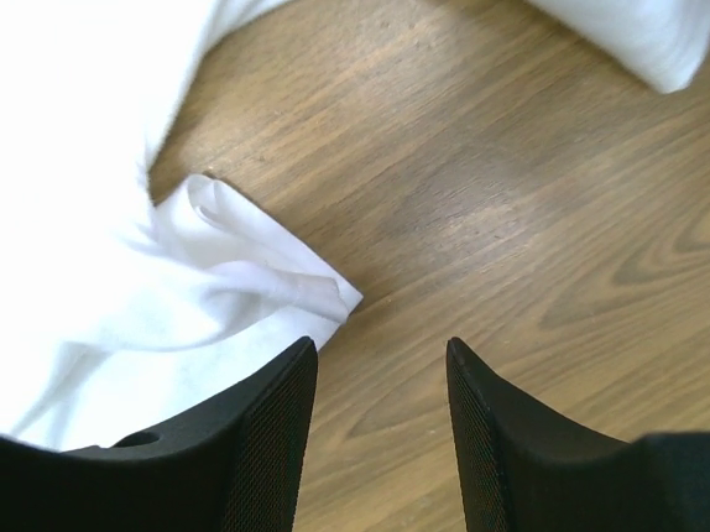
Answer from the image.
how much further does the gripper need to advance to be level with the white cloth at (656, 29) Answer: Roughly 7.2 cm.
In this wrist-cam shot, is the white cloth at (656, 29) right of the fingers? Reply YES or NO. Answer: YES
